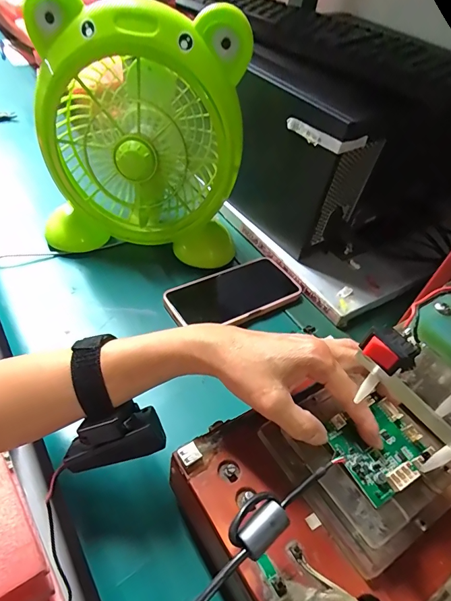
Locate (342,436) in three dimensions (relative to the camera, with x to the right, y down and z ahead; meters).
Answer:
(0.079, 0.092, 0.252)

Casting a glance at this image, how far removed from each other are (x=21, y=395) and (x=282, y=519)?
185mm

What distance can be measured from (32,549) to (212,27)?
54.5 centimetres

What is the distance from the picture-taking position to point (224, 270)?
51.3 centimetres

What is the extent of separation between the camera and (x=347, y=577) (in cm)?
22.2

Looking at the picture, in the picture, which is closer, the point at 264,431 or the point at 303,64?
the point at 264,431

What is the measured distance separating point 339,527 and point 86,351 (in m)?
0.205

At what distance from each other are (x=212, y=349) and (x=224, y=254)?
1.010 ft

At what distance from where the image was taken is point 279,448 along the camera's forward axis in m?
0.278

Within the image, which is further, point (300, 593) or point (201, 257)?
point (201, 257)

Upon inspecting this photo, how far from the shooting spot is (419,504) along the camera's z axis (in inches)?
9.35

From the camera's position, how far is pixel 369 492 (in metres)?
0.232

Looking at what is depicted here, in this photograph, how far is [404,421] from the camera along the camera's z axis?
10.43 inches

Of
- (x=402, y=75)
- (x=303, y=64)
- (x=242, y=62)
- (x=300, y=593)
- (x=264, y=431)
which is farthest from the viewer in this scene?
(x=303, y=64)

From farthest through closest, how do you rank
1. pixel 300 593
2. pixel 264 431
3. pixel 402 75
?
pixel 402 75 → pixel 264 431 → pixel 300 593

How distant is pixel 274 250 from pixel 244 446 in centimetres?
33.5

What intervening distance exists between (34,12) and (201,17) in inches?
6.58

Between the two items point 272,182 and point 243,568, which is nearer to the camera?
point 243,568

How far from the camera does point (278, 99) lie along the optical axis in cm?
45.3

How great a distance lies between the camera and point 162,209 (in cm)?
55.9

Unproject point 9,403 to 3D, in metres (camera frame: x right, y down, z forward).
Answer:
(-0.147, 0.070, 0.244)

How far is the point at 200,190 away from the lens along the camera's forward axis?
0.555m

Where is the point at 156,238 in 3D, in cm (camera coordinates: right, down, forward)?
(-9.5, -8.3, 51.6)
